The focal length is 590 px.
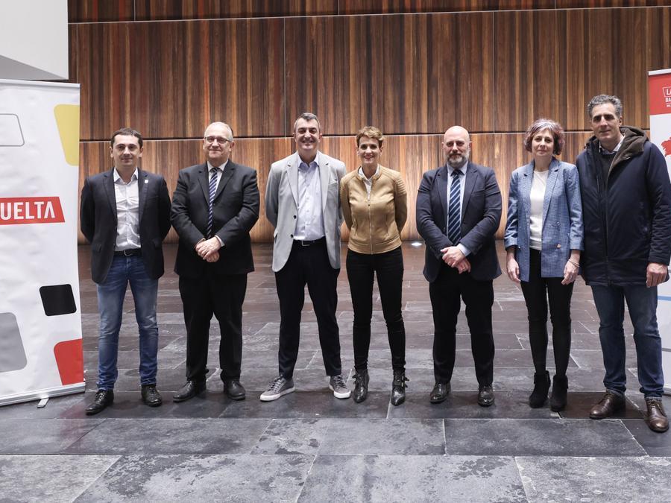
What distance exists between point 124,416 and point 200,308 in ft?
2.12

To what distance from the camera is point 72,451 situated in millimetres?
2414

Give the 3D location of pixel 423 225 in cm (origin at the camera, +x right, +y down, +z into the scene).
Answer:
(44, -13, 289)

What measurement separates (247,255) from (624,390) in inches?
77.9

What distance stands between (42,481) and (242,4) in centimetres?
1069

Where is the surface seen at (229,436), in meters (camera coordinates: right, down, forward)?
(-0.45, 0.79, 2.52)

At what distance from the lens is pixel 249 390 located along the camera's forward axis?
3.22 m

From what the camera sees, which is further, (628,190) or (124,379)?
(124,379)

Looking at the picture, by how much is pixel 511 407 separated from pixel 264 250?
8261mm

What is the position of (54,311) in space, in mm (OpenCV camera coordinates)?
(-1449, 308, 3109)

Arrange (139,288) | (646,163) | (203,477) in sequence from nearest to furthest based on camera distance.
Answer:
(203,477) < (646,163) < (139,288)

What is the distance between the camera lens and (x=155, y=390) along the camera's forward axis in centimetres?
307

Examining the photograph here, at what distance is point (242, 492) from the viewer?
198 cm

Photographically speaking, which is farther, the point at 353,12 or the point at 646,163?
the point at 353,12

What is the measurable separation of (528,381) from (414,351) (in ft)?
3.09

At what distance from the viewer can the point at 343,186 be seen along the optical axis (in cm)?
304

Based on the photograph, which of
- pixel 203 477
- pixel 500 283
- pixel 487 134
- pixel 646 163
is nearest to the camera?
pixel 203 477

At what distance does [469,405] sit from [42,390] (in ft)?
7.15

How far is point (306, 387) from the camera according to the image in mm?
3262

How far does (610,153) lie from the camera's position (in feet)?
8.65

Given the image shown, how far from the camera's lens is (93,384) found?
3379 millimetres

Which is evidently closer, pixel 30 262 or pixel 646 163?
pixel 646 163

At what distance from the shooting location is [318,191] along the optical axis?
3.07m
